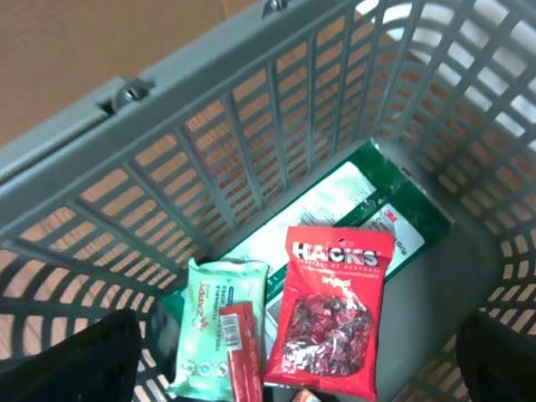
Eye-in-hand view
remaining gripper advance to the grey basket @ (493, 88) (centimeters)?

About 24.4 centimetres.

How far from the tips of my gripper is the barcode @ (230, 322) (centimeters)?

About 26.9 centimetres.

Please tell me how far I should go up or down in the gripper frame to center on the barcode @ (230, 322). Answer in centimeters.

18.2 centimetres down.

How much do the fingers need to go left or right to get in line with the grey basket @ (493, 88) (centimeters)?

16.5 centimetres to the right.

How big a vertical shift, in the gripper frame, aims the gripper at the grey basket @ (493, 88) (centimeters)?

2.4 centimetres up.

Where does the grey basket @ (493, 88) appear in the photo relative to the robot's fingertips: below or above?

Above.

